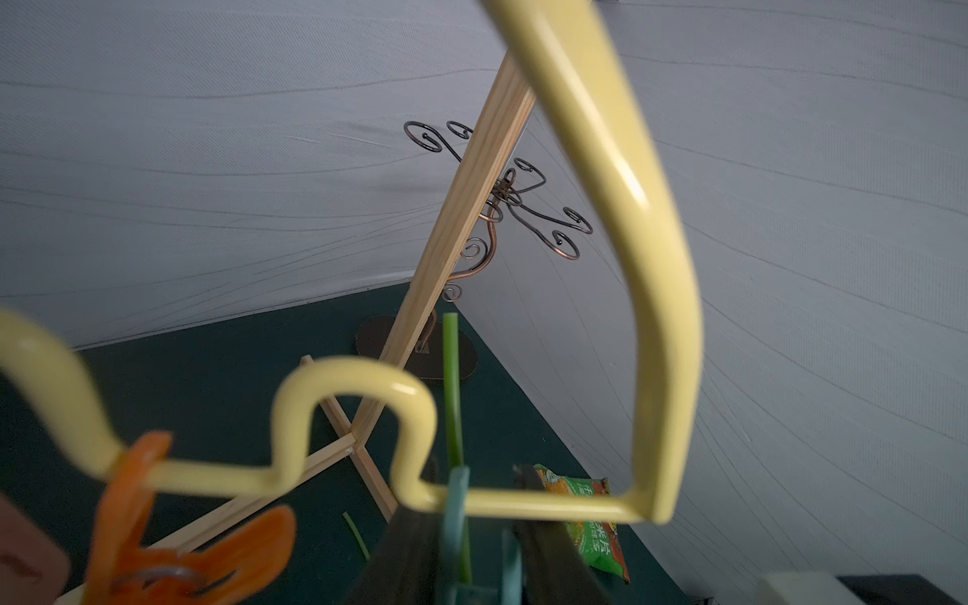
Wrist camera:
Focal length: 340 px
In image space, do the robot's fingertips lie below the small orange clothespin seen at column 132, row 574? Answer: No.
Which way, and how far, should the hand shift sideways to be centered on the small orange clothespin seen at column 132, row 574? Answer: 84 mm left.
